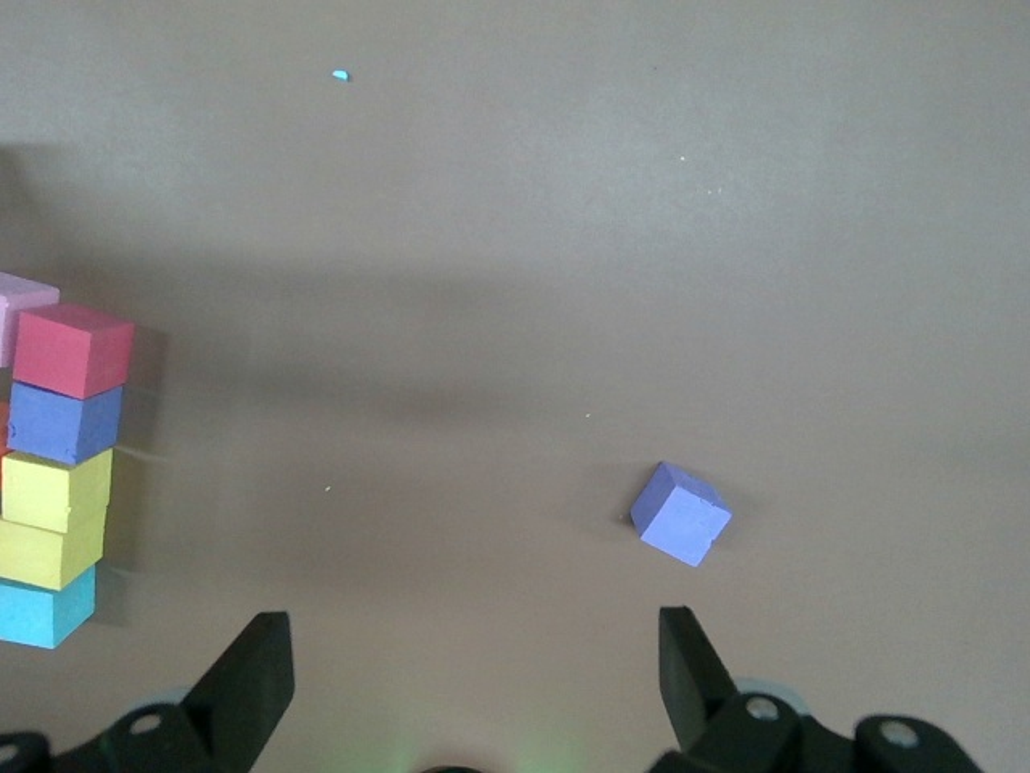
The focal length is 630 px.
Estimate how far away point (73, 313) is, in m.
0.540
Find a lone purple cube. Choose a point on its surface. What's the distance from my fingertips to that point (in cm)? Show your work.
Where the fingertips would meet: pixel (477, 616), depth ~ 16.4 cm
Lone purple cube: pixel (679, 516), depth ~ 53.6 cm
Forward = object depth - fingertip depth = 53.6 - 16.4 = 37.2 cm
Right of the fingertips ~ 15.0 cm
Down from the fingertips ~ 5.0 cm
Distance = sqrt(forward**2 + right**2 + down**2) = sqrt(37.2**2 + 15.0**2 + 5.0**2) = 40.4 cm
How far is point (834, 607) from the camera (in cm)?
61.7
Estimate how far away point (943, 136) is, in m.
0.502
